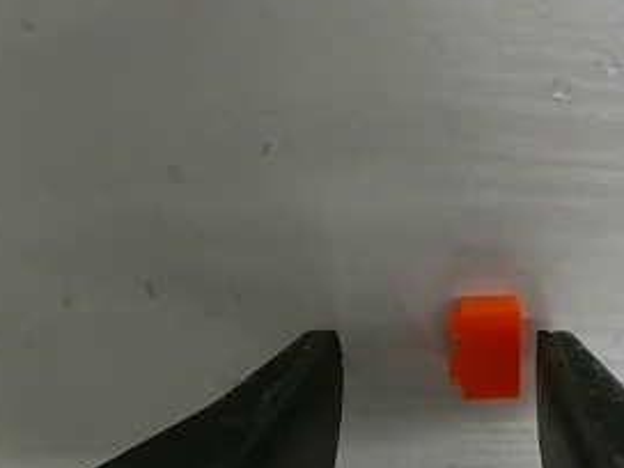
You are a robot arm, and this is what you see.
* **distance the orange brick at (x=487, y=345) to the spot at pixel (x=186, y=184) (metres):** 0.054
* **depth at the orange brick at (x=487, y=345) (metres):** 0.143
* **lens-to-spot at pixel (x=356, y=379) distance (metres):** 0.153
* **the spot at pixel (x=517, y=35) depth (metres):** 0.136
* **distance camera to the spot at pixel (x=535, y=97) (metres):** 0.139
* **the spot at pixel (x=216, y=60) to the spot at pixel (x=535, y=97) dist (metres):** 0.049
